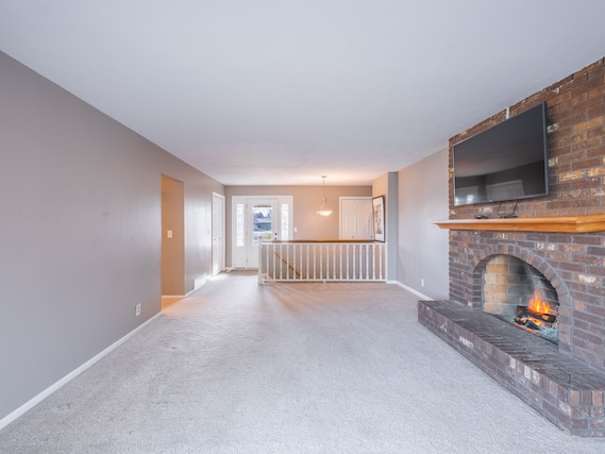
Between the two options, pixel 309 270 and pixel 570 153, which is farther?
pixel 309 270

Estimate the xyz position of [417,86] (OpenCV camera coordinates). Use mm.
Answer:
(924, -1130, 2500)

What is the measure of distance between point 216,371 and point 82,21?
263 centimetres

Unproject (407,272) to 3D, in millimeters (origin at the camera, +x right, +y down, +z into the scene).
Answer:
(1997, 870, 5892)

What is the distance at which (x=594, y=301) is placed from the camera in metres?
2.15

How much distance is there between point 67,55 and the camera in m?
1.99

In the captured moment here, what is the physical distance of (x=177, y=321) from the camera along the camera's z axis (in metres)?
4.04

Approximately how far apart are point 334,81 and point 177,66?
45.0 inches

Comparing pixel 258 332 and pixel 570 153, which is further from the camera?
pixel 258 332

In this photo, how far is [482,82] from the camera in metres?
2.47

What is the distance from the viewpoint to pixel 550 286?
9.48 feet

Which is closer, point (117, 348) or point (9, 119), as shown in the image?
point (9, 119)

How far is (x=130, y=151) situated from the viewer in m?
3.53

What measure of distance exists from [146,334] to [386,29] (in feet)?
12.4

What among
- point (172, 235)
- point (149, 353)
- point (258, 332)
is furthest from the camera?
point (172, 235)

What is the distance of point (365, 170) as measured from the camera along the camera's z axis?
246 inches

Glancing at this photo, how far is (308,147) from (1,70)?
3.14 m

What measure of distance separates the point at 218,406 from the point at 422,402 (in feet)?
4.79

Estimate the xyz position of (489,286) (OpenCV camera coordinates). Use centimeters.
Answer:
(207, 66, 346)

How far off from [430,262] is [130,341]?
4.27 metres

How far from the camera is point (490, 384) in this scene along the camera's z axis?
2.46 m

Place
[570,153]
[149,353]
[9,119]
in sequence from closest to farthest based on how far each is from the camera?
[9,119] → [570,153] → [149,353]

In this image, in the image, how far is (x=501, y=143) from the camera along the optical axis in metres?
2.96
